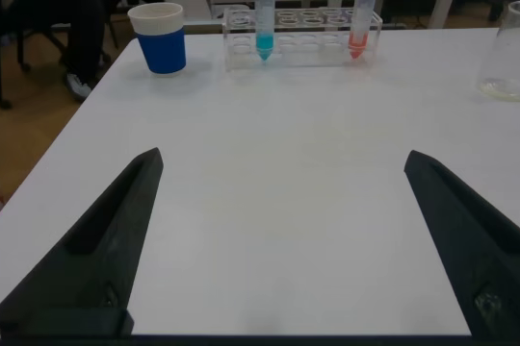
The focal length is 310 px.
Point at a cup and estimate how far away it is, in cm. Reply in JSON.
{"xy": [156, 18], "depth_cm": 41.3}
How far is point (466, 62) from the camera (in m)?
0.51
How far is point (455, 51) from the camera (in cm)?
54.9
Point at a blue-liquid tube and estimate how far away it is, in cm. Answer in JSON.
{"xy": [266, 37], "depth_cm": 46.9}
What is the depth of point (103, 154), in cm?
35.1
